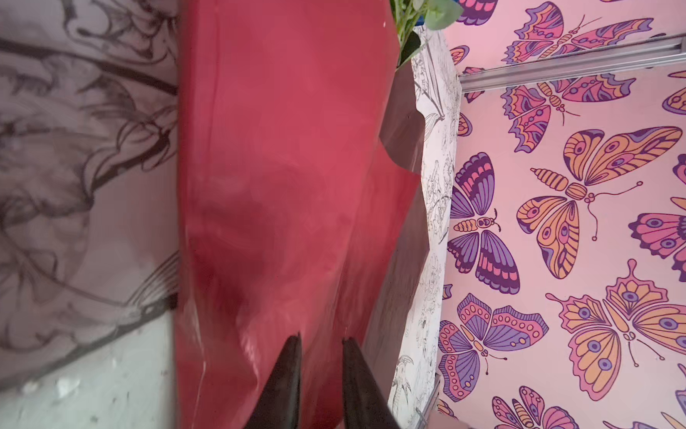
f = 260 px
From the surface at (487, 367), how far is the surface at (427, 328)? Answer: ~0.248 meters
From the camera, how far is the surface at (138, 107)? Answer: It's roughly 0.093 meters from the lens.
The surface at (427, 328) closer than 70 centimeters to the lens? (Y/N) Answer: Y
